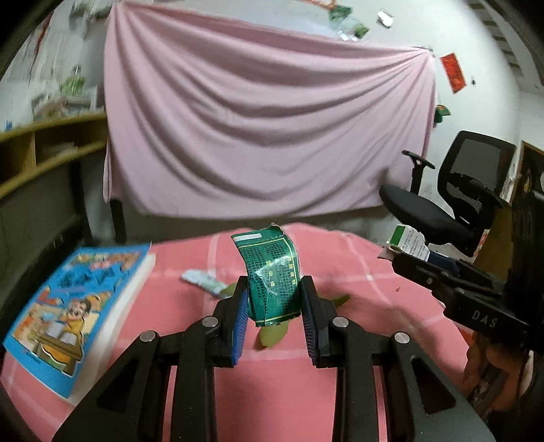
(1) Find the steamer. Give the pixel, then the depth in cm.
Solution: I'd need a view that shows the steamer, and this one doesn't.
(2) Do you have the crumpled green printed wrapper in sight?
Solution: yes
(3) Camera distance of the point at x=233, y=305? Round it.
Solution: 9 cm.
(4) Find a pink checked tablecloth. Give the pixel, then the depth in cm.
Solution: x=340, y=258, 29 cm
(5) Pick the farther one: the point at x=378, y=128 or the point at x=207, y=250.
Solution: The point at x=378, y=128.
